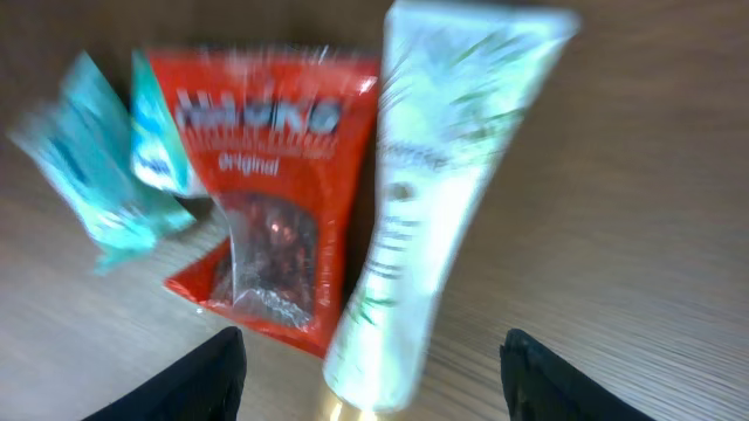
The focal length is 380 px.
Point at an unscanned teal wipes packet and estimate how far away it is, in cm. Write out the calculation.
Pixel: (74, 135)
Endpoints: (55, 103), (152, 248)
Size in pixels = sqrt((152 - 55)^2 + (248 - 103)^2) = 174 px
True size: about 11.5 cm
Distance from the camera = focal length * true size / size in pixels = 380 * 11.5 / 174 = 25.1 cm
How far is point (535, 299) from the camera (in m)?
0.193
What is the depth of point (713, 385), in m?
0.171
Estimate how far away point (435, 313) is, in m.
0.214
